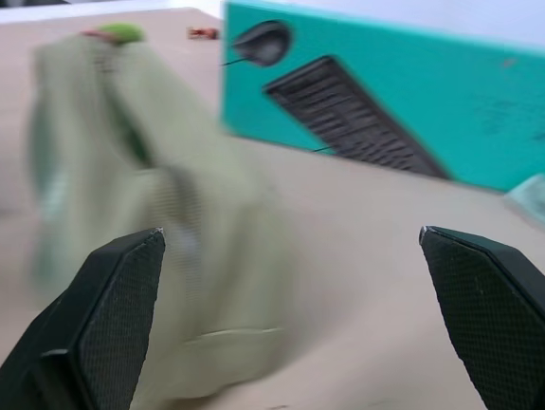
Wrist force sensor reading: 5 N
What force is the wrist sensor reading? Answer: 5 N
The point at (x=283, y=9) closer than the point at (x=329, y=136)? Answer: yes
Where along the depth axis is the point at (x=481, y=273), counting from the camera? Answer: around 78 mm
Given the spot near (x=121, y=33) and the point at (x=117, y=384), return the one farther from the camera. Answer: the spot near (x=121, y=33)
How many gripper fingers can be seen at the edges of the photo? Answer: Two
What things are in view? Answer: A pale green fabric bag or pouch, a teal box with a keyboard and mouse pictured on it, a small reddish-brown object, part of a pale item at the right edge, and two black gripper fingers on a light surface.
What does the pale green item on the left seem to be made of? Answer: Fabric
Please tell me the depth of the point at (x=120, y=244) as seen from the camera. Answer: around 81 mm
